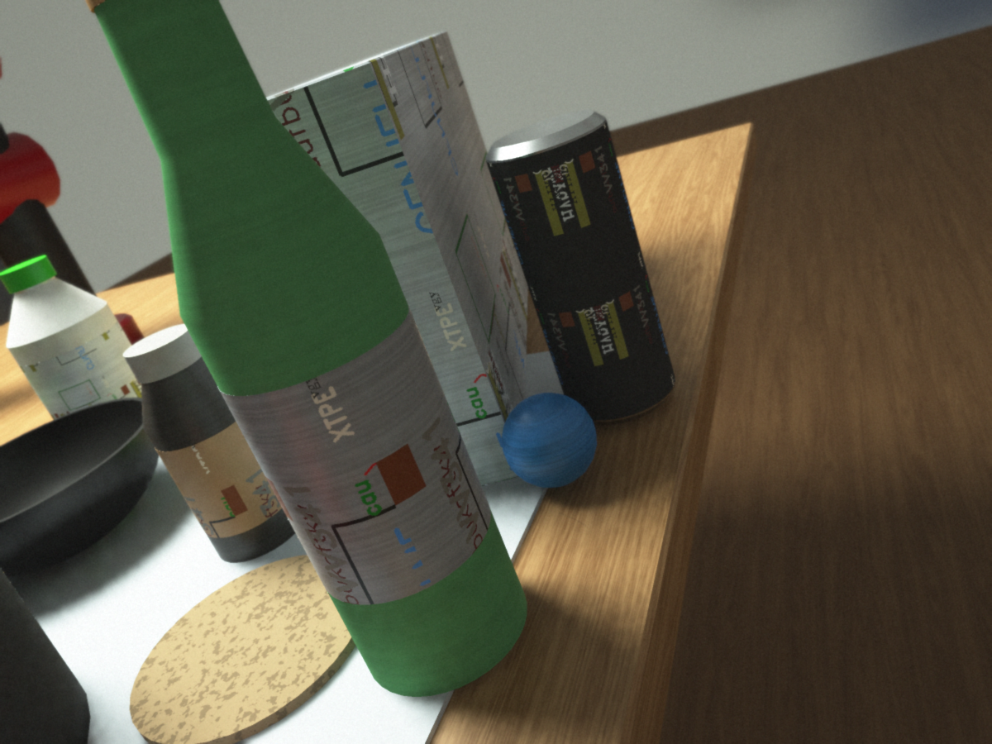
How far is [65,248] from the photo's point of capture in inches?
30.32

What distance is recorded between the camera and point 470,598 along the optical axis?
0.25 m

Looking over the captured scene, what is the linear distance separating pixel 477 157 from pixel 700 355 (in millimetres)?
199

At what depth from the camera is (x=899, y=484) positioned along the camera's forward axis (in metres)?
1.23

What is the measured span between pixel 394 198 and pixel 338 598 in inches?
5.82

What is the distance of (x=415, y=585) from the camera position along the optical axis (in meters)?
0.24

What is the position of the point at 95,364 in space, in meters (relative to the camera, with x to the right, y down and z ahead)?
(-0.259, -0.005, 0.512)

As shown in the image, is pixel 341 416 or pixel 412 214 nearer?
pixel 341 416

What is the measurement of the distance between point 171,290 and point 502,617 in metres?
0.93

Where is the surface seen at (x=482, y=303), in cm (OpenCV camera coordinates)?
(-0.6, -3.2, 37.1)

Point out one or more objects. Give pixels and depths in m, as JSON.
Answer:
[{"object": "can", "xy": [584, 264], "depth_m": 0.330}, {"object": "coaster", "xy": [241, 658], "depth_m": 0.296}]

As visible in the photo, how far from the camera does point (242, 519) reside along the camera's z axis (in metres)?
0.36

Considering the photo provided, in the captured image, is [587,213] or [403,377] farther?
[587,213]

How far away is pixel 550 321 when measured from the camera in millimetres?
351

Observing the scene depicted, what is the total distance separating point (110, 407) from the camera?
496 millimetres

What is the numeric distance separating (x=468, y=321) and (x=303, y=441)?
12.5 centimetres

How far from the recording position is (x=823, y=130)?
3.17 m

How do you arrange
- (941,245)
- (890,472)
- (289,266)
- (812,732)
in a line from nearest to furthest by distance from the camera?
(289,266)
(812,732)
(890,472)
(941,245)
